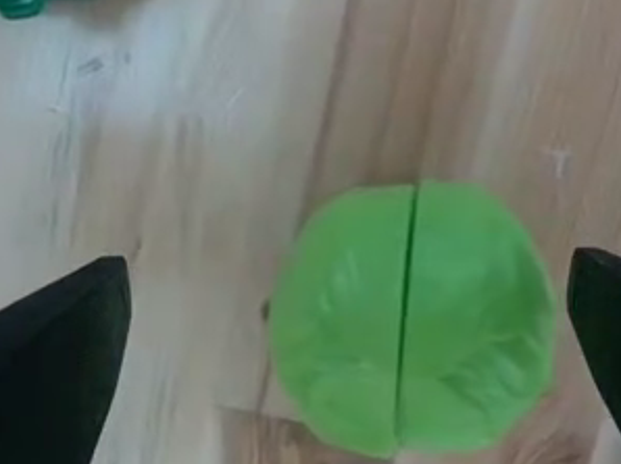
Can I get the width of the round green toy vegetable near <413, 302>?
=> about 4.9 centimeters
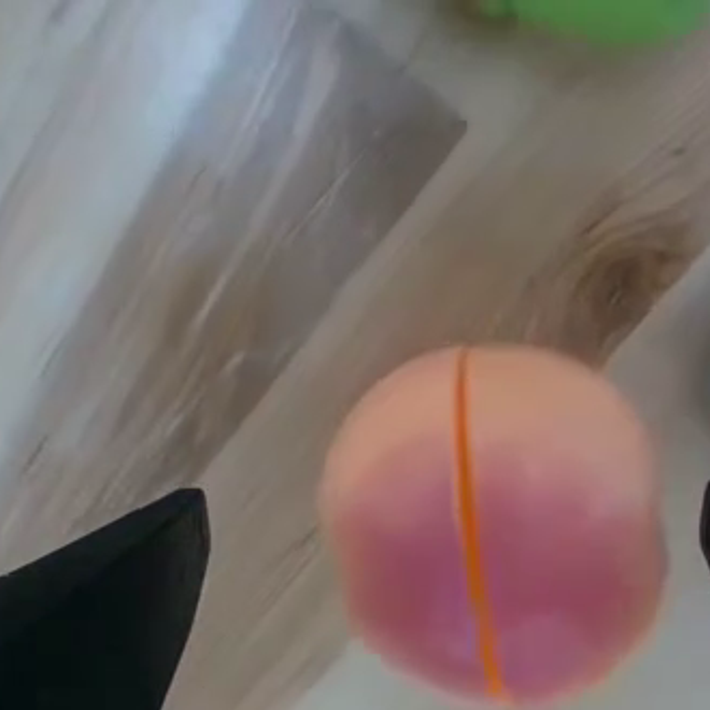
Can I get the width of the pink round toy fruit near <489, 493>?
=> about 4.3 centimeters
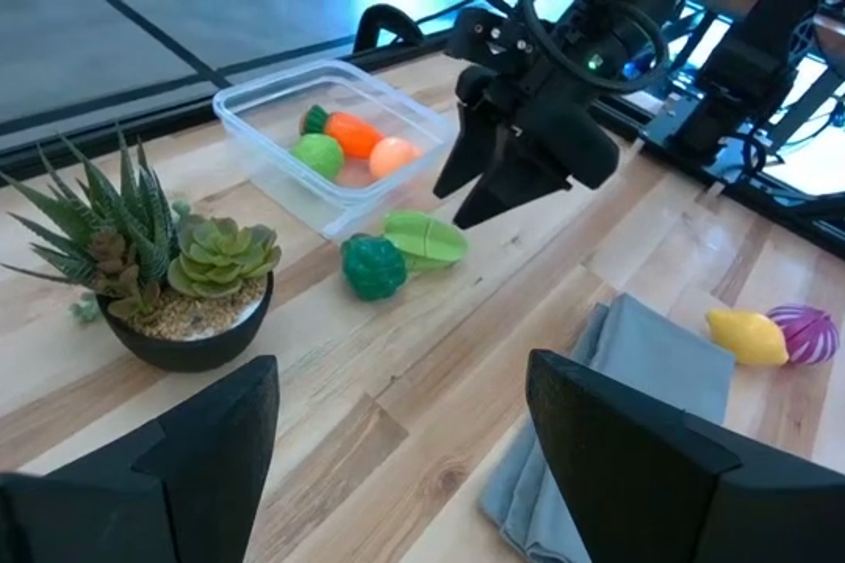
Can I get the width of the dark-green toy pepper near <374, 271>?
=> about 4.2 centimeters
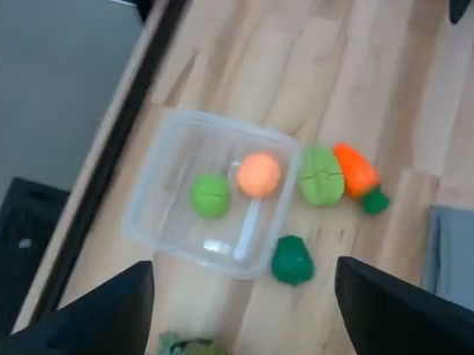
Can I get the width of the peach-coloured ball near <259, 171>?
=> about 5.0 centimeters
